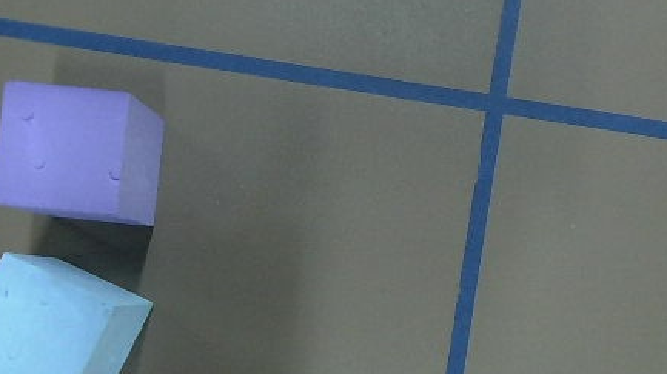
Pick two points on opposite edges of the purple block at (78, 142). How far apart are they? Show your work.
True span ≈ 6.3 cm
Endpoints: (71, 217), (84, 89)
Span in the image = sqrt((84 - 71)^2 + (217 - 89)^2) = 129 px
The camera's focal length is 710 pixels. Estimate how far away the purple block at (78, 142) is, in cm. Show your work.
Distance = focal length * true span / span in the image = 710 * 6.3 / 129 = 34.7 cm
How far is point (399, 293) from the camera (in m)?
0.400
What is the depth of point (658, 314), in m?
0.402
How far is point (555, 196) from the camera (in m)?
0.404
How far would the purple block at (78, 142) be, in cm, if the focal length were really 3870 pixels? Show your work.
Distance = focal length * true span / span in the image = 3870 * 6.3 / 129 = 189.0 cm
